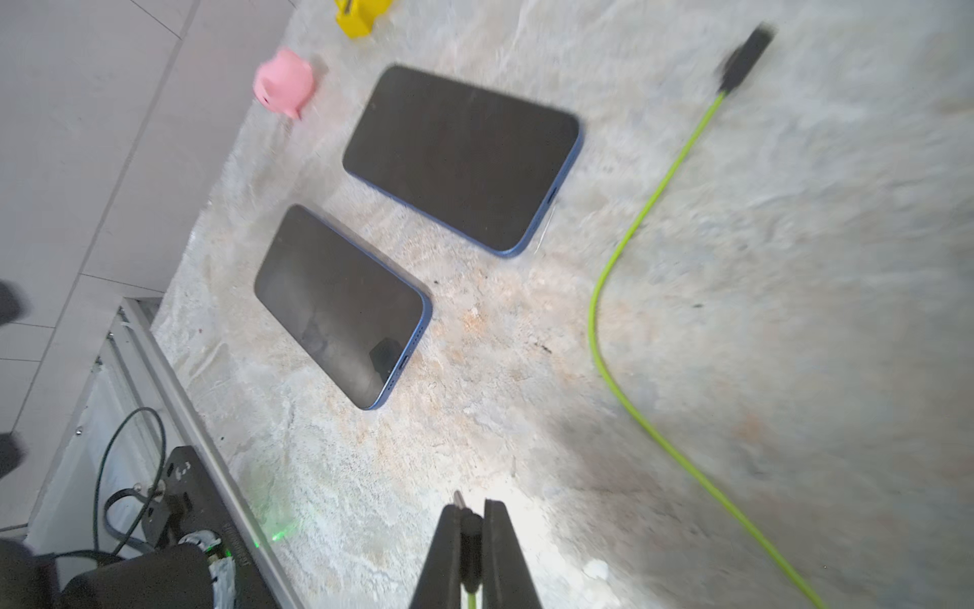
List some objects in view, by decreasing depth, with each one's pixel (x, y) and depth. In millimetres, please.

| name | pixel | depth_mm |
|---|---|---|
| pink pig figurine | [283, 84] | 262 |
| blue smartphone | [361, 321] | 202 |
| blue smartphone | [487, 166] | 179 |

